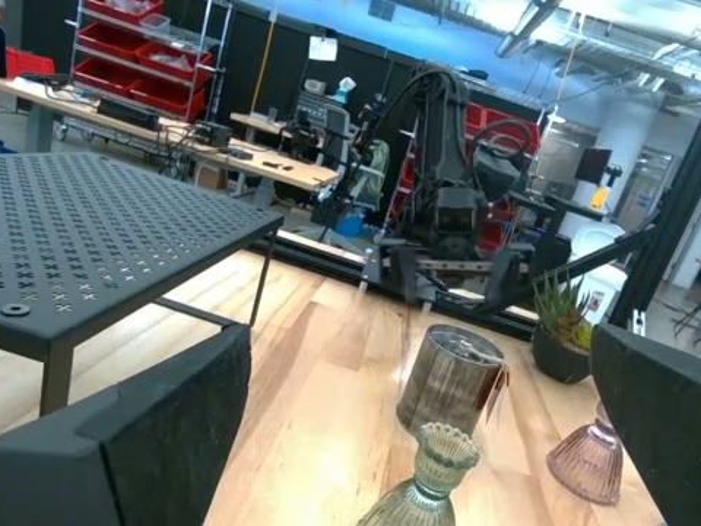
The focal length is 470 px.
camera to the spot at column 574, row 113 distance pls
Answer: 165.4 in
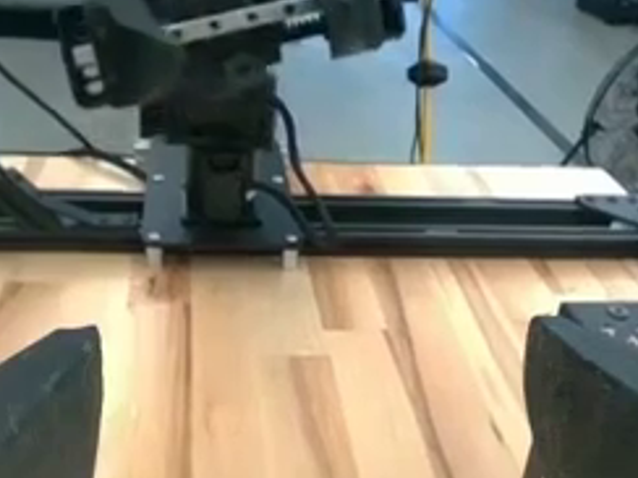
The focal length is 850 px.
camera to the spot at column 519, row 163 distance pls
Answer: 123.4 in
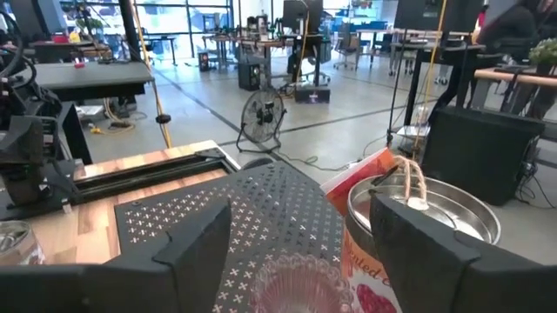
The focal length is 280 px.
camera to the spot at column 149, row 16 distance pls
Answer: 201.8 in
